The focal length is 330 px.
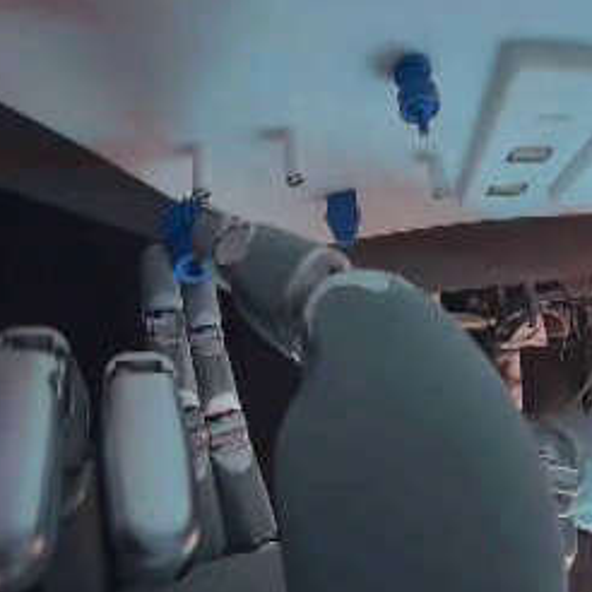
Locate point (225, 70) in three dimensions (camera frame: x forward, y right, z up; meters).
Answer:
(0.099, -0.023, 0.061)

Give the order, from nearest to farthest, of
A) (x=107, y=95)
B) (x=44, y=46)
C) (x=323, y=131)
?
(x=44, y=46), (x=107, y=95), (x=323, y=131)

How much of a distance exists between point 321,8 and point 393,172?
0.103 meters

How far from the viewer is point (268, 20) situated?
8.3 centimetres

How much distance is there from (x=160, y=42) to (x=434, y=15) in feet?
0.263

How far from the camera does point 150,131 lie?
120 mm

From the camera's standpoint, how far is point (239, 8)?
0.078m

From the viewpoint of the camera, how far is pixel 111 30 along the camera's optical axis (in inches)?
2.91

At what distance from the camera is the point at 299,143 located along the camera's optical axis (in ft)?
0.469

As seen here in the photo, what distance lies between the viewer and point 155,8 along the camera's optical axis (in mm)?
72

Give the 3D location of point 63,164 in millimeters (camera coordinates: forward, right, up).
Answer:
(132, -112, 56)

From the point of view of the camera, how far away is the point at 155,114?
112 millimetres

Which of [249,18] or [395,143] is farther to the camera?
[395,143]

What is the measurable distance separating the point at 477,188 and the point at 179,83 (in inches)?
6.40

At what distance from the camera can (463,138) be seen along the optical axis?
0.139m

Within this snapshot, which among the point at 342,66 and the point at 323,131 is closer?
the point at 342,66

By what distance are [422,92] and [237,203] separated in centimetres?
12.3

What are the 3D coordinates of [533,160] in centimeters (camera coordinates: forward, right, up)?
(13.9, 12.0, 6.0)

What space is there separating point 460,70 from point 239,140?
0.091 m

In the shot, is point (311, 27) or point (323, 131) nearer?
point (311, 27)

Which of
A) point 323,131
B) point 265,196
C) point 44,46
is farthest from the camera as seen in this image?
point 265,196

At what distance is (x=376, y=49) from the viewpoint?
9.5cm
